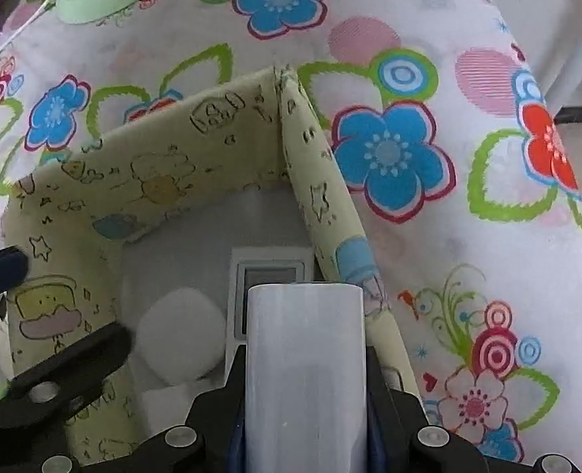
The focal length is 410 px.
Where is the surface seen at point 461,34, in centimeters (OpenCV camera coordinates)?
(12.9, -15.7, 26.9)

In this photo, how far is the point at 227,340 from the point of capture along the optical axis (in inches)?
7.91

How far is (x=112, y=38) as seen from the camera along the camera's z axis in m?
0.332

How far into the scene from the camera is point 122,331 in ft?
0.427

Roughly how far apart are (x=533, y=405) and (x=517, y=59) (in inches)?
9.58

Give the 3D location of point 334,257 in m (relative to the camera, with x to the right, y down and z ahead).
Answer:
(0.015, 0.007, 0.137)

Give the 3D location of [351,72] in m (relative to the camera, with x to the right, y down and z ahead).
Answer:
(0.042, -0.116, 0.271)

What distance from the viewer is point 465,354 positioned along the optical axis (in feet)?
0.672

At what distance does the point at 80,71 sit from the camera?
32.7cm

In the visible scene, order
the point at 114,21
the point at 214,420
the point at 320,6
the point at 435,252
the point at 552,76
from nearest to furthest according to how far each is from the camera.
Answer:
the point at 214,420 → the point at 435,252 → the point at 320,6 → the point at 114,21 → the point at 552,76

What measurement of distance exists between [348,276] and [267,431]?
0.063 metres

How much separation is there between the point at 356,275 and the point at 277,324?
0.154ft

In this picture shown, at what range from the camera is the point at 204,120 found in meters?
0.170

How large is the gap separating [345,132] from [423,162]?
0.054m

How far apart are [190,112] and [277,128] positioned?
40 mm

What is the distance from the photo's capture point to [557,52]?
2.197ft

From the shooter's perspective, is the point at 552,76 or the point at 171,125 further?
the point at 552,76

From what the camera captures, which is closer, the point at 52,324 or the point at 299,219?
the point at 52,324

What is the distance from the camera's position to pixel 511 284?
0.694 feet

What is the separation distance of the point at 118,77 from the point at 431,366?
1.064 feet

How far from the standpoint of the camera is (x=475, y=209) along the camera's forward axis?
0.228 m

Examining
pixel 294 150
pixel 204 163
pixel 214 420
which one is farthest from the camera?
pixel 204 163

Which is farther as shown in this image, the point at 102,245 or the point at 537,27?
the point at 537,27
